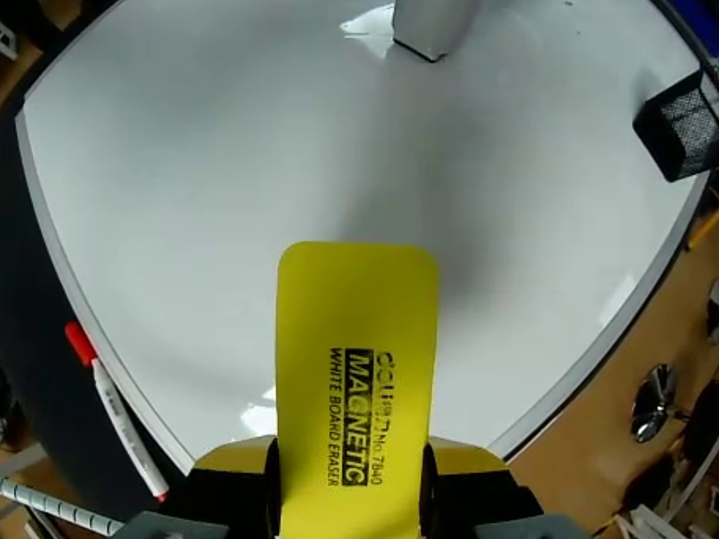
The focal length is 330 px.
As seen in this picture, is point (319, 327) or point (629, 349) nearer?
point (319, 327)

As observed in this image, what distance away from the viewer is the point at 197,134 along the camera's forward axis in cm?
20.2

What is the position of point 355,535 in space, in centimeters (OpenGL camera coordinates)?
(-0.1, -8.3, -8.0)

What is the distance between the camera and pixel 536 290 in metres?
0.201

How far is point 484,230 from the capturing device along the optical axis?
0.663 ft

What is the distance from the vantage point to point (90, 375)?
0.603ft

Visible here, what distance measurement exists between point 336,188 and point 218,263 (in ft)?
0.287

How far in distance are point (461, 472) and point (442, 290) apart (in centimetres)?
13.3

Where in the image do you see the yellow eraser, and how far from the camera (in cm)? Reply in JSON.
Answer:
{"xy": [358, 393], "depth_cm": 8.9}

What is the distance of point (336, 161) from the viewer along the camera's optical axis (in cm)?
20.2

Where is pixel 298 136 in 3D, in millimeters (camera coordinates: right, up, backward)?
(-39, 88, -203)

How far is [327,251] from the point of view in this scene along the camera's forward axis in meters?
0.096

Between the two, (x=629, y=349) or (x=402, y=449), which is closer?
(x=402, y=449)

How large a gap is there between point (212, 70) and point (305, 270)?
0.216m

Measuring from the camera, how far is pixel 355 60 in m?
0.209

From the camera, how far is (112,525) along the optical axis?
0.562 feet

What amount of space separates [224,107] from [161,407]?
216 mm

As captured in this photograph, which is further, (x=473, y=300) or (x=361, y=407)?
(x=473, y=300)
